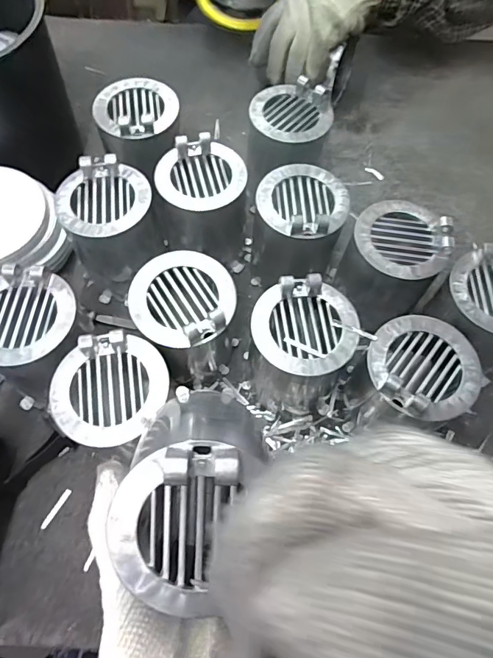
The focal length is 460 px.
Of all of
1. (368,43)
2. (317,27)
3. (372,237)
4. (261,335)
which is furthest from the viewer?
(368,43)

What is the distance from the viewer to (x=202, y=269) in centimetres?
39.2

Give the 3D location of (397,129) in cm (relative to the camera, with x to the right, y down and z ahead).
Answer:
(21.0, -27.8, 63.5)

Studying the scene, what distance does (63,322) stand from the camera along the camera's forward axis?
36.7 cm

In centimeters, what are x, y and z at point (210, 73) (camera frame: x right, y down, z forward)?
(-5.4, -38.5, 69.0)

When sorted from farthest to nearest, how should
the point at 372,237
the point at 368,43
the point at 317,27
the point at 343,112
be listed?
the point at 368,43
the point at 343,112
the point at 317,27
the point at 372,237

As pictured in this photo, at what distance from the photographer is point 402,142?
0.624 metres

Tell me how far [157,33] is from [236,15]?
0.530 feet

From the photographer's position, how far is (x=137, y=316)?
1.208 feet

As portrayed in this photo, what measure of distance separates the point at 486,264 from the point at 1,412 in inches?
18.75

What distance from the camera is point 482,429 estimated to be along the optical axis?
1.485 ft

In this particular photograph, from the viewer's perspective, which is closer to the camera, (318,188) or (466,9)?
(318,188)

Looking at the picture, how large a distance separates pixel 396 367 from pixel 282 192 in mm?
195

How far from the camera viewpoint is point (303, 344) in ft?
1.202

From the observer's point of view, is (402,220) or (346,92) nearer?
(402,220)

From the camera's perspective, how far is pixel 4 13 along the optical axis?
0.508 meters

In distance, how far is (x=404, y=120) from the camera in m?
0.642

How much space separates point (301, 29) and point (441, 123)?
0.236m

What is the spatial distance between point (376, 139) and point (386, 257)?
302mm

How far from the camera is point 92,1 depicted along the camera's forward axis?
196.1 cm

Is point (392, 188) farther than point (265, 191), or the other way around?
point (392, 188)

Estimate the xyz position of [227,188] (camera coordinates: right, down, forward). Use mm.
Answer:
(-18, -134, 435)

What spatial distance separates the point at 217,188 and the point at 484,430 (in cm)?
35.3
